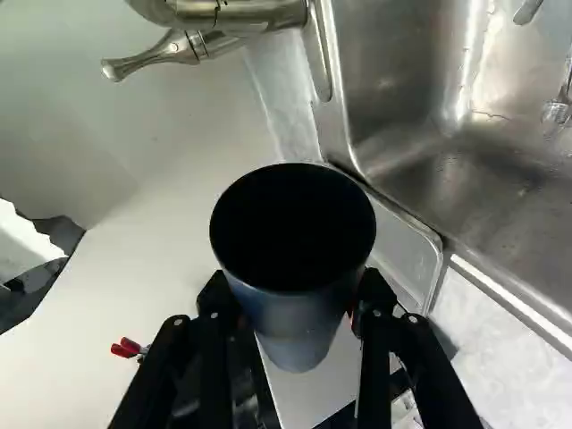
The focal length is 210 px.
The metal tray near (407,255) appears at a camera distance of 37.1 centimeters.
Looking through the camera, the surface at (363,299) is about 12.6 centimeters away.
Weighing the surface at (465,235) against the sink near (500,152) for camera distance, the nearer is the surface at (465,235).
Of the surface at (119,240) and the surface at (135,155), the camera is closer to the surface at (135,155).
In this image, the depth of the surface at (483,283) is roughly 24.7 centimeters.
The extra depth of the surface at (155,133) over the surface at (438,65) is 5.9 centimeters.
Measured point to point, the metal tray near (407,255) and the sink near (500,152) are 20.7 centimeters apart.
